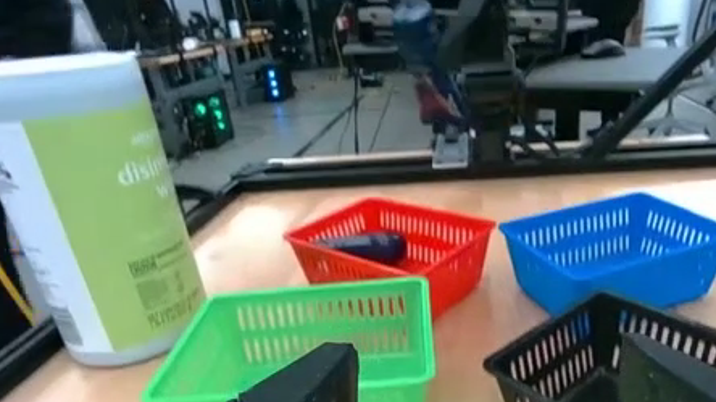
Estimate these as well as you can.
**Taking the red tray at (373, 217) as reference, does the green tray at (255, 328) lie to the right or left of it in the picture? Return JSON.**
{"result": "left"}

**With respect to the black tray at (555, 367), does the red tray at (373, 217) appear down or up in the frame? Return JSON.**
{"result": "up"}

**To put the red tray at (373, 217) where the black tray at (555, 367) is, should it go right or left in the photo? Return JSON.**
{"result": "right"}

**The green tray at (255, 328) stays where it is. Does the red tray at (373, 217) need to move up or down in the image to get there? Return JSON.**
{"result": "down"}

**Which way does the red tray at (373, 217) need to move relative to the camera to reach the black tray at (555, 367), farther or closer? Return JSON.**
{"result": "closer"}

